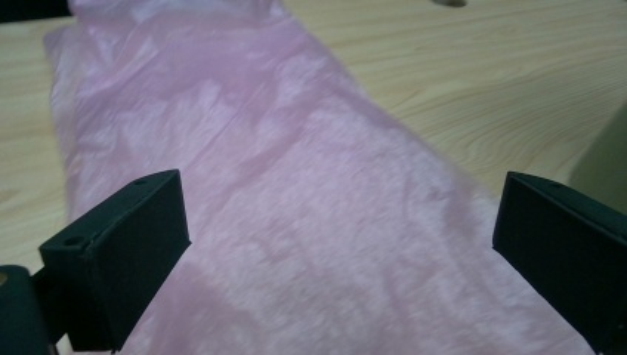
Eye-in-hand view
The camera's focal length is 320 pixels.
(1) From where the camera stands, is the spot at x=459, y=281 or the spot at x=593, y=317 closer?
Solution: the spot at x=593, y=317
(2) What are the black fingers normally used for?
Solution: Gripping and picking up objects.
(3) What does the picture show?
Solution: A crinkled, pinkish-purple plastic bag or sheet lies on a light wood-grain surface, with two dark gripper fingers at the sides.
